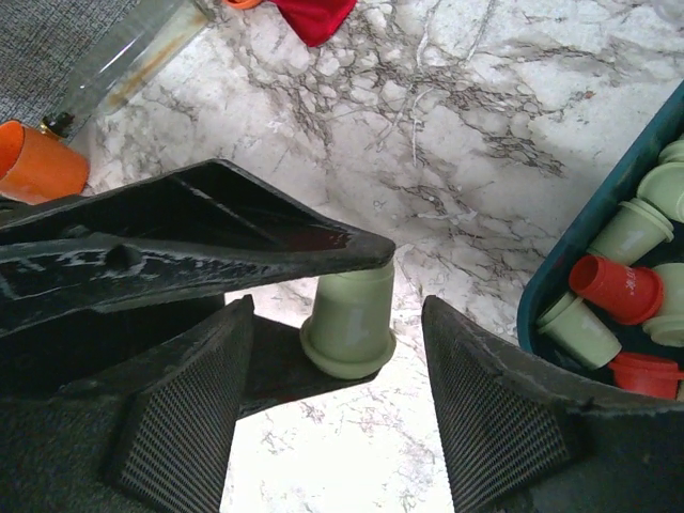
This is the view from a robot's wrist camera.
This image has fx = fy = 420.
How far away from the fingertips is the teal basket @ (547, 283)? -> I estimate 16.4 cm.
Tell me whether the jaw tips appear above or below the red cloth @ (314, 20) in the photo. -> The jaw tips appear below the red cloth @ (314, 20) in the photo.
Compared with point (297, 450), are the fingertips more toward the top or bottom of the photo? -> The fingertips are nearer the top of the photo than point (297, 450).
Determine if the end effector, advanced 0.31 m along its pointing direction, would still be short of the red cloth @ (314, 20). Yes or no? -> yes
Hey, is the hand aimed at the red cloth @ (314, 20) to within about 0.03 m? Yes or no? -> no
